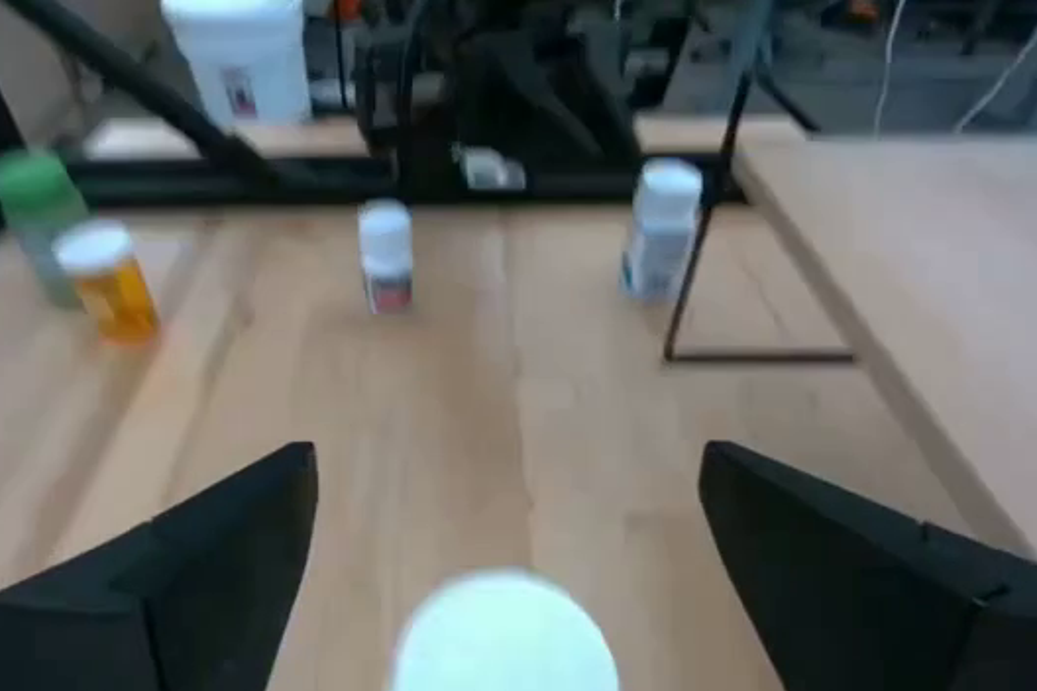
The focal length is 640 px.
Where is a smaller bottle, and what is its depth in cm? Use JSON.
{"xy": [385, 226], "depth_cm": 40.0}
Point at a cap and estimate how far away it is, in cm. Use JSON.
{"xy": [93, 246], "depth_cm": 39.2}
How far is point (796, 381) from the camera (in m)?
0.39
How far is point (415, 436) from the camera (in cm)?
36.1
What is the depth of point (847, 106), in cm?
269.6
